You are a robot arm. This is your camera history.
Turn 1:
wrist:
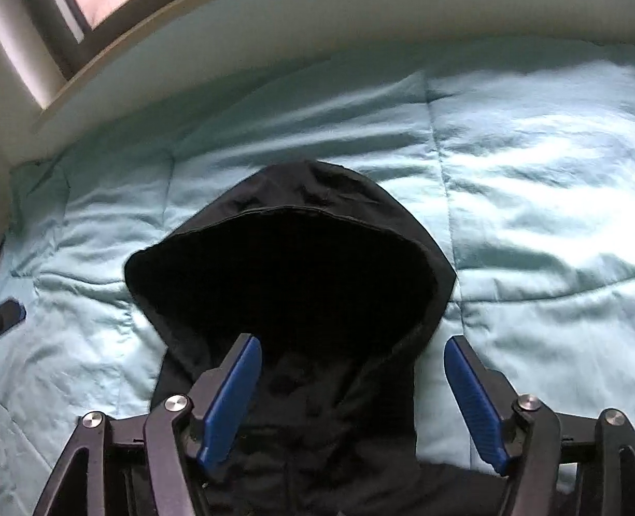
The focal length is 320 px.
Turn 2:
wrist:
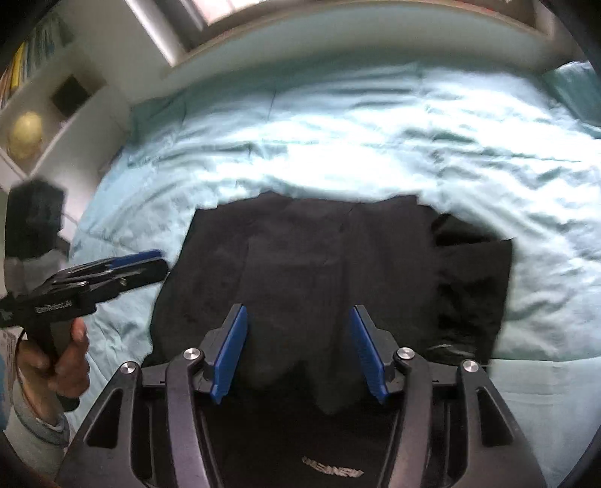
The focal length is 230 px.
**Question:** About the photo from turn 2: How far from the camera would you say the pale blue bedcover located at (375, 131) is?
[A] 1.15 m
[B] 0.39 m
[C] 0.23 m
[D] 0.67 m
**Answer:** [B]

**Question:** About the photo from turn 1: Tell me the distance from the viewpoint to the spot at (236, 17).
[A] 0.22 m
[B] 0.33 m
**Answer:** [B]

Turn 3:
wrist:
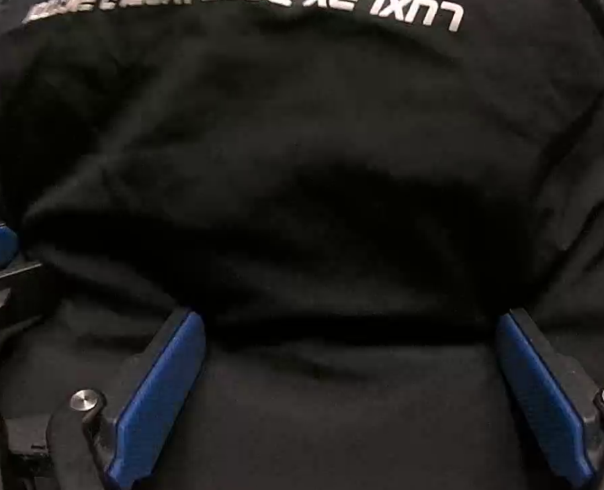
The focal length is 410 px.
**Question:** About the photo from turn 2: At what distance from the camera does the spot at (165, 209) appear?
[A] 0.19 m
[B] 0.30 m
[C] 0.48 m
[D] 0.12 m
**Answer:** [C]

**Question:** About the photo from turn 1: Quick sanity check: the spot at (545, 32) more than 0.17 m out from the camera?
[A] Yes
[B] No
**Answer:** [A]

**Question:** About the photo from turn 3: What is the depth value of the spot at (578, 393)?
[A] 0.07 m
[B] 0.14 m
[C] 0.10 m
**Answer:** [A]

